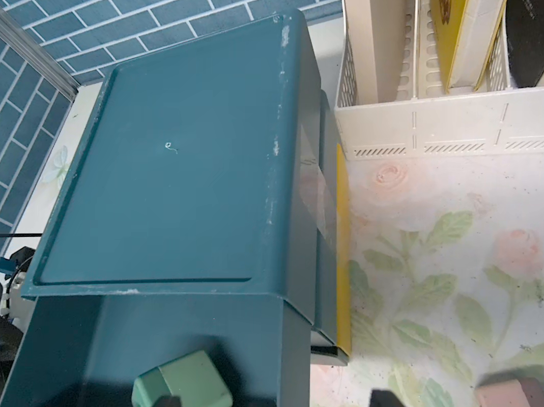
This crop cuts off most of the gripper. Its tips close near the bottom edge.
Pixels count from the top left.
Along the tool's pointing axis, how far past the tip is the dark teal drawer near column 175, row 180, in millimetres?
Roughly 146 mm.
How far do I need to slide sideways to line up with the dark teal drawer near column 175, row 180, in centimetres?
5.9 cm left, roughly.
